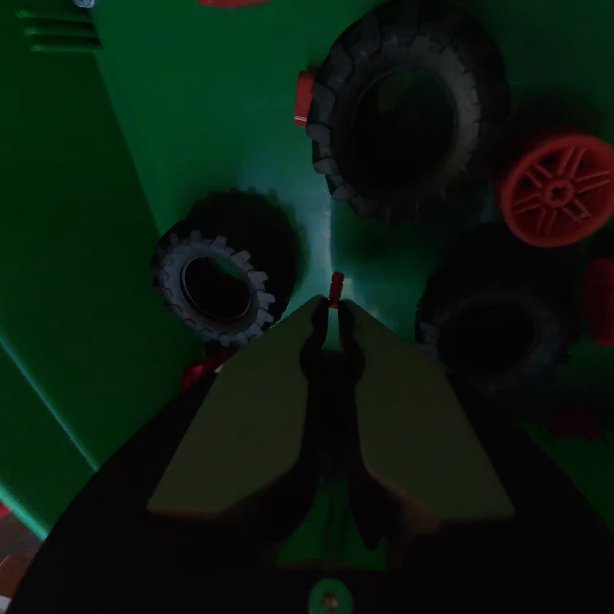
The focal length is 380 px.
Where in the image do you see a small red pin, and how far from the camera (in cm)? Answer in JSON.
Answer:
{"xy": [336, 288], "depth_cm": 14.3}

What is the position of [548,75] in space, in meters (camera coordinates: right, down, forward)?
(0.071, -0.066, 0.112)

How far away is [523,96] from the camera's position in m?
0.116

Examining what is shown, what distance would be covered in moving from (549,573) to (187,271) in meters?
0.149

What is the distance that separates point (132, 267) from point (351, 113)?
0.108 m

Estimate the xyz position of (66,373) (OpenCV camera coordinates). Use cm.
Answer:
(-8.5, 2.5, 14.1)

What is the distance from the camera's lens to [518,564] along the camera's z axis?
2.06 inches

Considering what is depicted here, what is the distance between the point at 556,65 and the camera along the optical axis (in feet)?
0.361

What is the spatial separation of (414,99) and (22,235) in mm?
128

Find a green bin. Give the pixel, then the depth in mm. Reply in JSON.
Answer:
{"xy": [200, 120], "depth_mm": 148}

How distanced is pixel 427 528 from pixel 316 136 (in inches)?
4.07

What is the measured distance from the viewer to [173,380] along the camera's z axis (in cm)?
19.2

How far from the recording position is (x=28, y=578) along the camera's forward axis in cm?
5.6

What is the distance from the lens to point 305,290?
173mm

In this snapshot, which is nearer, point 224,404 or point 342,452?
point 224,404

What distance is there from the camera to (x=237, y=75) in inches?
5.37

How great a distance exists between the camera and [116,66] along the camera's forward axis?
147mm

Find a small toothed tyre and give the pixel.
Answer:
(219, 272)

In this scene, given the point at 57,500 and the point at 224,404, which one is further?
the point at 57,500

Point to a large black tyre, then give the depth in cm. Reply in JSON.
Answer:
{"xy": [409, 110], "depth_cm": 12.5}
